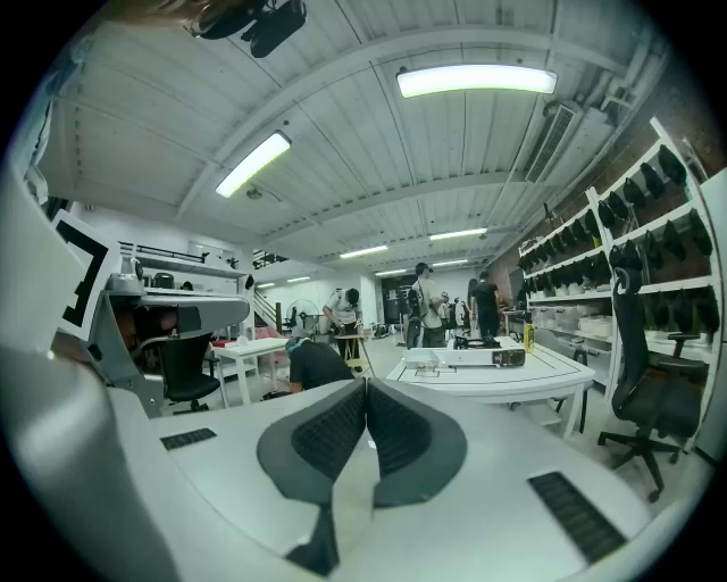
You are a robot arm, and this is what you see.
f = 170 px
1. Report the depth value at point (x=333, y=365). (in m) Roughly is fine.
1.28
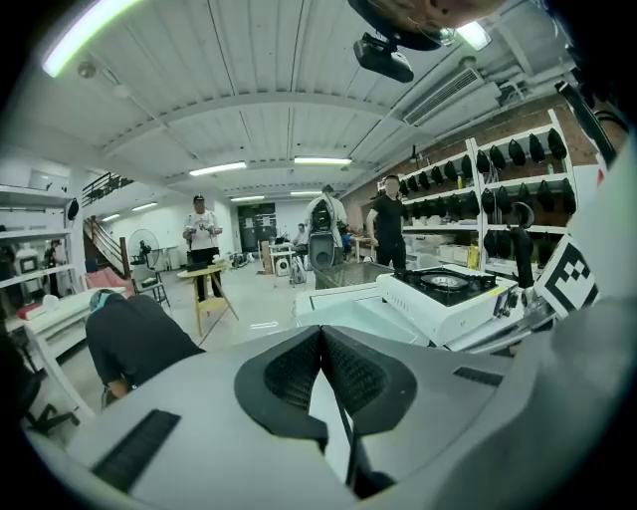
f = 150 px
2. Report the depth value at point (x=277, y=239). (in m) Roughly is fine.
4.48
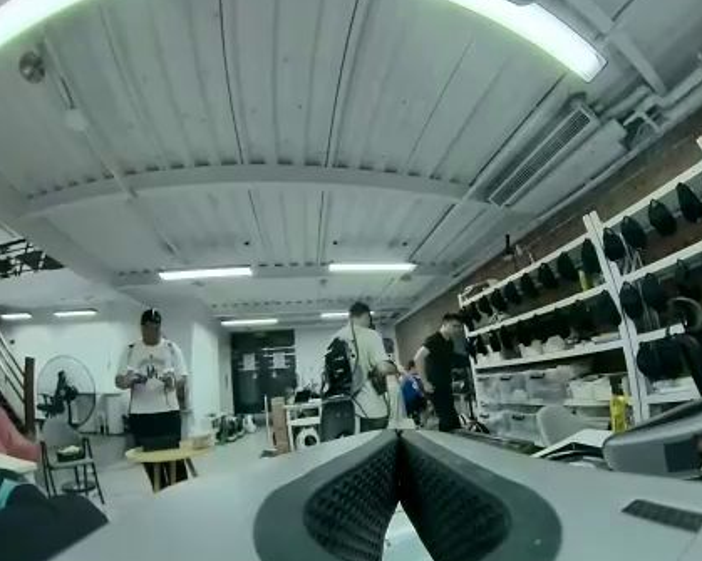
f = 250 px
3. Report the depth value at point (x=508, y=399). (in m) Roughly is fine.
2.27
